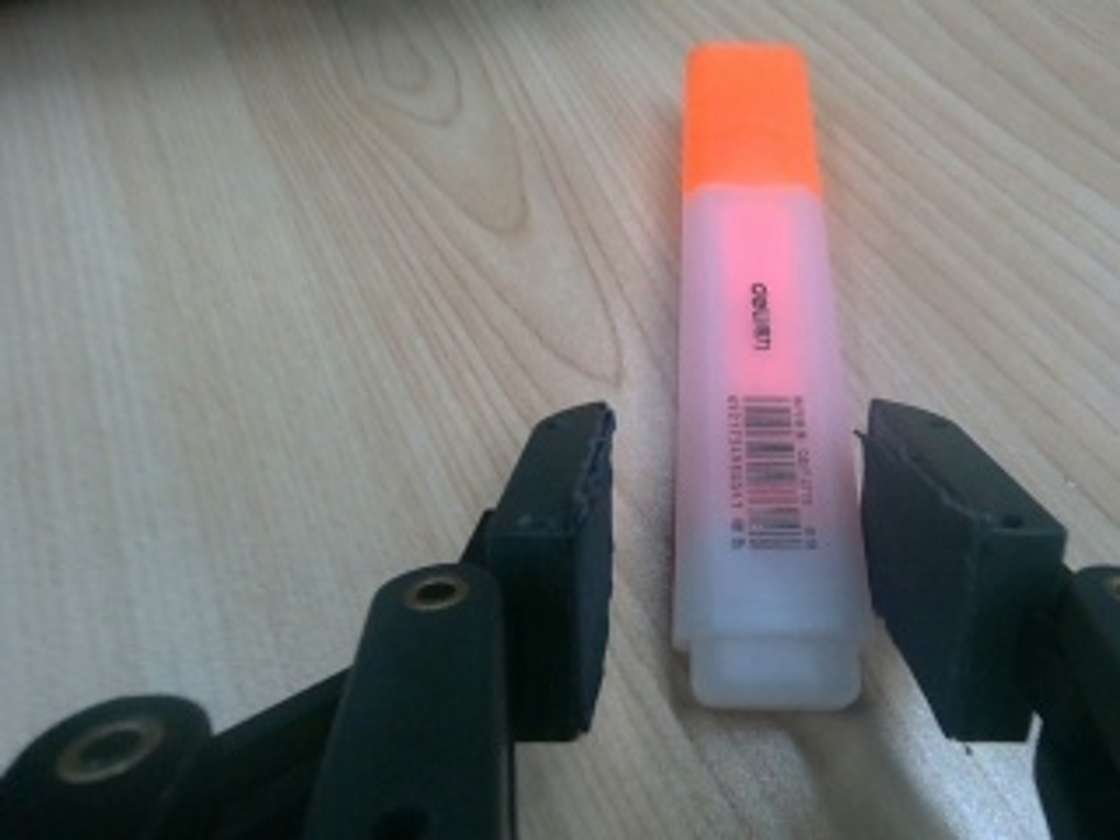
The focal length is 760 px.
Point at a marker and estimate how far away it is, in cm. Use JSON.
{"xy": [771, 565], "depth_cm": 8.5}
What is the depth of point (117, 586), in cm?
11.1
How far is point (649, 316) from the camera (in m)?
0.14
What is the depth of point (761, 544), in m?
0.09
